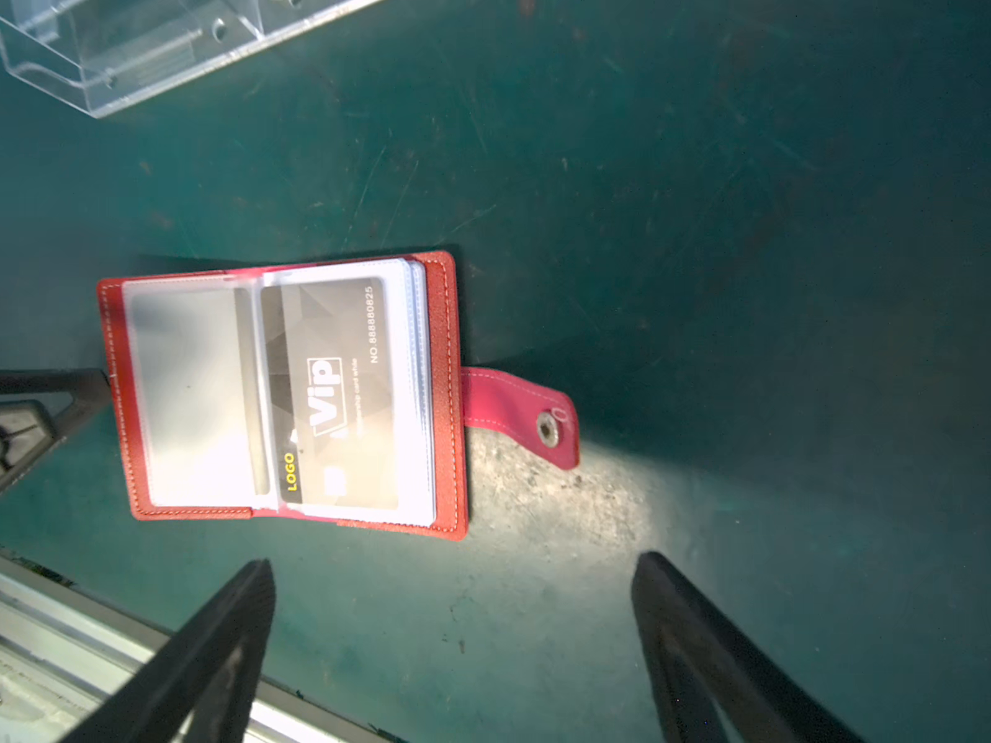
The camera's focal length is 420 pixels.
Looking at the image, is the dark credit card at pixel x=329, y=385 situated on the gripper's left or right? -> left
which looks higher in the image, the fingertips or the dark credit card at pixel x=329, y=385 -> the dark credit card at pixel x=329, y=385
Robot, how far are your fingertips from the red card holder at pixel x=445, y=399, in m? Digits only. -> 0.074
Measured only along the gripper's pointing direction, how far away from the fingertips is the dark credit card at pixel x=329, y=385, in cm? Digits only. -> 8.6
